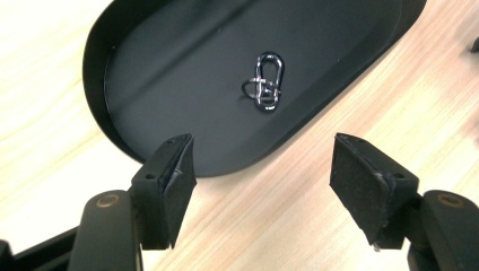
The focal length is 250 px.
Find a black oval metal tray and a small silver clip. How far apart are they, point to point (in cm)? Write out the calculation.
Black oval metal tray: at (173, 51), depth ~ 19.6 cm
Small silver clip: at (267, 95), depth ~ 19.7 cm
Difference across the image ~ 8.3 cm
Depth difference = 19.7 - 19.6 = 0.1 cm
Total distance = sqrt(difference across the image**2 + depth difference**2) = sqrt(8.3**2 + 0.1**2) = 8.3 cm
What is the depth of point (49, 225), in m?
0.166
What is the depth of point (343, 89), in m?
0.207
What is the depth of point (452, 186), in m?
0.203
